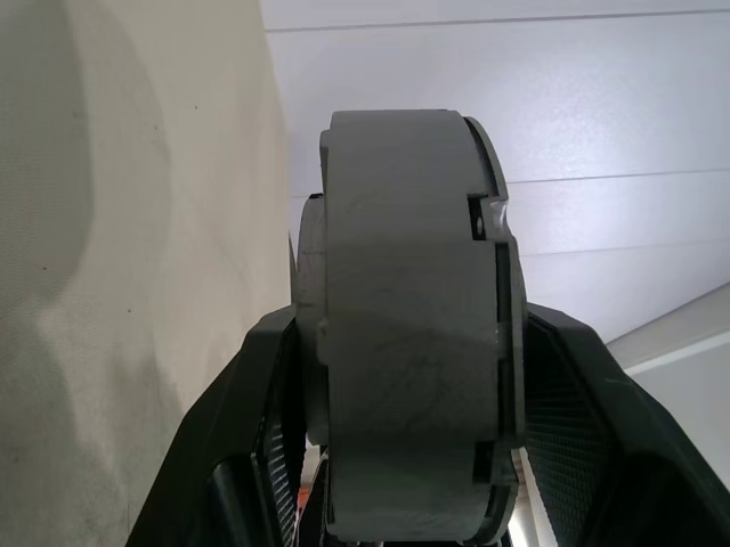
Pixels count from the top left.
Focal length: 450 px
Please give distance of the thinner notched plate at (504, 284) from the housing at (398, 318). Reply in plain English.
As the crow flies, the thinner notched plate at (504, 284) to the housing at (398, 318) is 0.8 in.

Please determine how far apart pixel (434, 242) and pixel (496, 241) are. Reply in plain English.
The real-world distance between pixel (434, 242) and pixel (496, 241) is approximately 0.4 in.

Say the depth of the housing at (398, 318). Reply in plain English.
Along the camera's viewing axis, the housing at (398, 318) is 2.8 in out.

